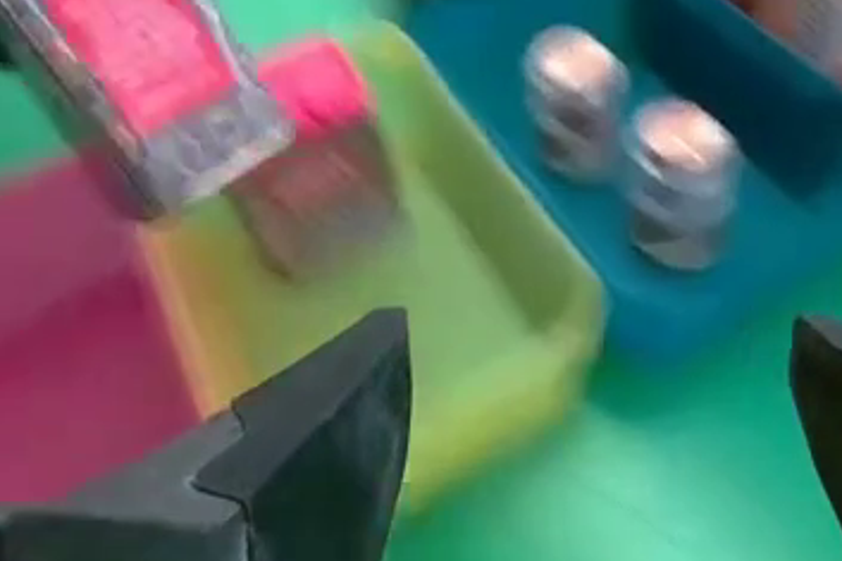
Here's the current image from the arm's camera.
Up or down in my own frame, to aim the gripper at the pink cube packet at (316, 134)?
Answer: down
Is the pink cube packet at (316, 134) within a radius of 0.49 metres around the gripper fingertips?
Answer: yes
